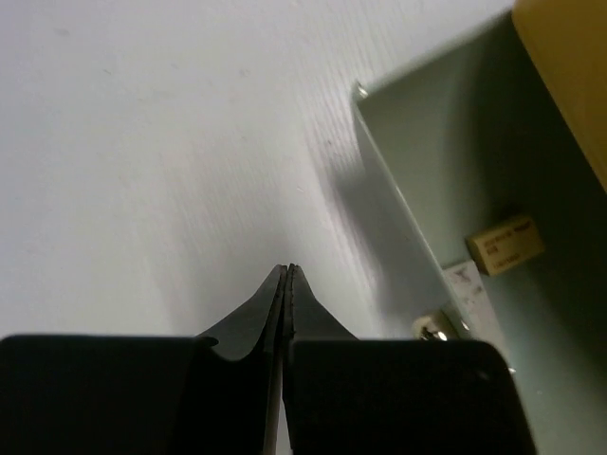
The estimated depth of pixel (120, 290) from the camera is 9.5 in.
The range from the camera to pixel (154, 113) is 9.3 in.
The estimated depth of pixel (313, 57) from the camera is 9.1 in.
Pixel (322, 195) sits 9.1 in from the camera.
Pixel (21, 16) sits 9.5 in from the camera.
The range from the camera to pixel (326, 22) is 9.1 in.
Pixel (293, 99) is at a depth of 9.1 in.
